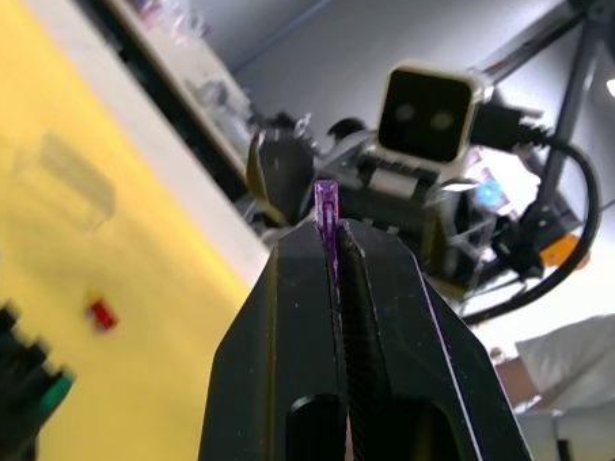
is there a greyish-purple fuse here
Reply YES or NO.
YES.

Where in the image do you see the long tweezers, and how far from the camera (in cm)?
This photo doesn't show any long tweezers.

